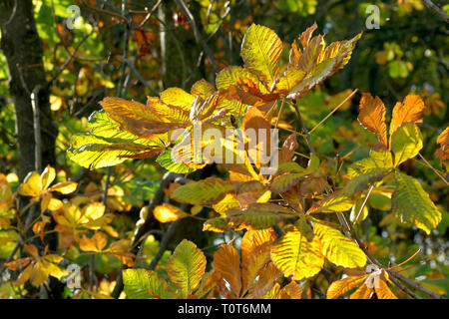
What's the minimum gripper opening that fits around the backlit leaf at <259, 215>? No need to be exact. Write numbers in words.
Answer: Five centimetres
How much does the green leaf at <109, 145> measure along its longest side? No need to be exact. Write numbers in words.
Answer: Eighteen centimetres
